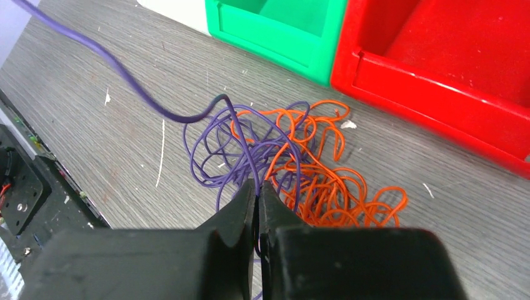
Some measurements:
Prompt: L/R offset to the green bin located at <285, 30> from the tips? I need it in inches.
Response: Something like 0.8 inches right.

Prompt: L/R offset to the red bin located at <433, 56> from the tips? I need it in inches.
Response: Something like 4.6 inches right.

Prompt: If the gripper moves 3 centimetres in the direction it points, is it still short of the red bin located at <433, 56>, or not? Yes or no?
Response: Yes.

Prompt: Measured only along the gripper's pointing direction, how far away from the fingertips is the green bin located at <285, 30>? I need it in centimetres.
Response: 9.5 centimetres along the approach axis.

